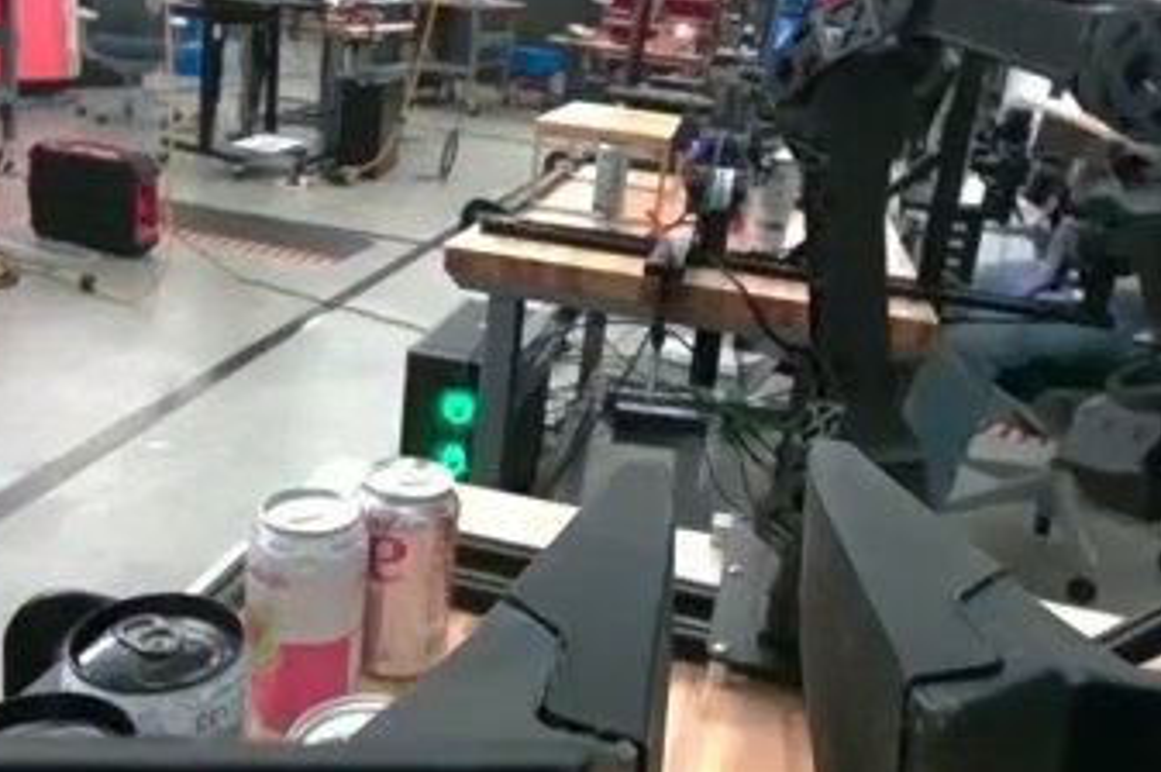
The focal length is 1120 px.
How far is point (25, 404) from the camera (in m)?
2.97
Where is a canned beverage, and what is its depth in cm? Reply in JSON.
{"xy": [411, 498], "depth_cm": 65.1}
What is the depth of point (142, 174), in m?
4.25
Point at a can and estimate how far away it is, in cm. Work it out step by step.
Location: (156, 649)
Edge pixels: (63, 665), (242, 665)
Span in the image = 242 - 63 = 179 px
Physical span: about 5.4 cm
Depth = focal length * physical span / span in the image = 1120 * 5.4 / 179 = 33.8 cm
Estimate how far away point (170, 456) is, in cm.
276.9
